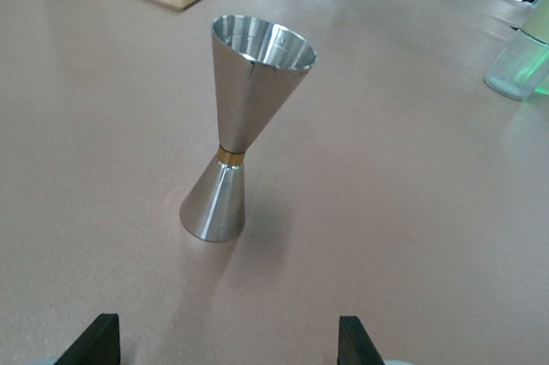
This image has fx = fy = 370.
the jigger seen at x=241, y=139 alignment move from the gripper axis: 0.004m right, then 0.081m up
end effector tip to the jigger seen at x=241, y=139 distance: 0.083m
